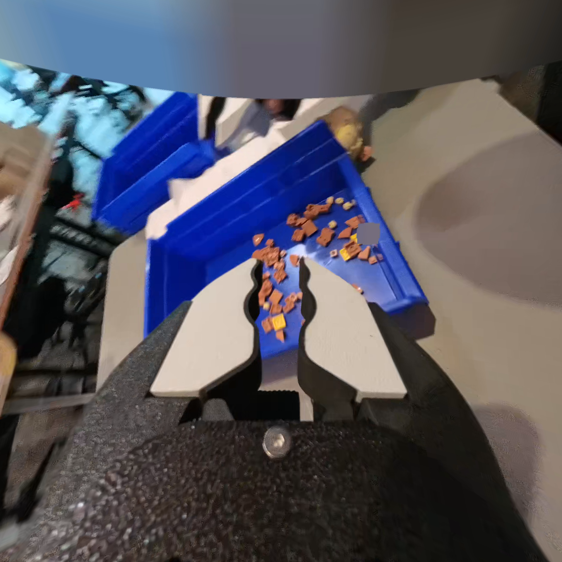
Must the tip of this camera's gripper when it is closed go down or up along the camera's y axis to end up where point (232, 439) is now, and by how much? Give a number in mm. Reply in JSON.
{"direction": "down", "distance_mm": 44}

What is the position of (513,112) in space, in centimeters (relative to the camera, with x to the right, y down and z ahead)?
(25.5, -18.5, 25.9)

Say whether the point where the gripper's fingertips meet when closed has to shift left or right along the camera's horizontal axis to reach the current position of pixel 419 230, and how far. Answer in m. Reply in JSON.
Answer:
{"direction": "right", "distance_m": 0.158}

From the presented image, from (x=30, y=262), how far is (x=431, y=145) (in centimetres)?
203.2

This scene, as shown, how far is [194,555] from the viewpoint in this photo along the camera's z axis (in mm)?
36

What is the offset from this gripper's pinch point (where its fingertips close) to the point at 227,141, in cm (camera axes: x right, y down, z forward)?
(-5.4, -13.4, 10.2)

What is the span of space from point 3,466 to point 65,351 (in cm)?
138.6

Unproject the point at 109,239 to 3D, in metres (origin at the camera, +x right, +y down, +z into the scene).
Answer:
(-1.566, -0.376, 2.155)

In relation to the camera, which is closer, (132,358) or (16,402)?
(132,358)

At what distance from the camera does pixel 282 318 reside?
1.011 ft

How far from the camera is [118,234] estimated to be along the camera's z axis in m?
2.32

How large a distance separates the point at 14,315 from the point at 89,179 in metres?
2.57

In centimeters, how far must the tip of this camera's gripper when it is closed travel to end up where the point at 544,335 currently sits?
23.3

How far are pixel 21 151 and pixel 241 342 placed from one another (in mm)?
2841

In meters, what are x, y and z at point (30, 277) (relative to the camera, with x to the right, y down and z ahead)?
(-1.467, -0.021, 1.382)

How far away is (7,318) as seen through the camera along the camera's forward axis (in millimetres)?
1255

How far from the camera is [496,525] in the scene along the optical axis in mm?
41

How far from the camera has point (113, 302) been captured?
1.734 ft

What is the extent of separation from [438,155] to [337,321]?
31.0 centimetres

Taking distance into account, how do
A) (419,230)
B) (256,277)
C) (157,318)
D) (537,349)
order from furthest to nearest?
1. (157,318)
2. (419,230)
3. (537,349)
4. (256,277)

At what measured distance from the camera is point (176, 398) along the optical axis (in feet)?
0.20

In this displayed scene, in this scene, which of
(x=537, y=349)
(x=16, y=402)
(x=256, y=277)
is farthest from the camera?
(x=16, y=402)

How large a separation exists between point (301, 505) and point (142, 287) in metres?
0.54

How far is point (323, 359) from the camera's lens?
0.07m

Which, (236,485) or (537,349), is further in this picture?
(537,349)

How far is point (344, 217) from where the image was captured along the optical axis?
31.7 centimetres

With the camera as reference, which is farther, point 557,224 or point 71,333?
point 71,333
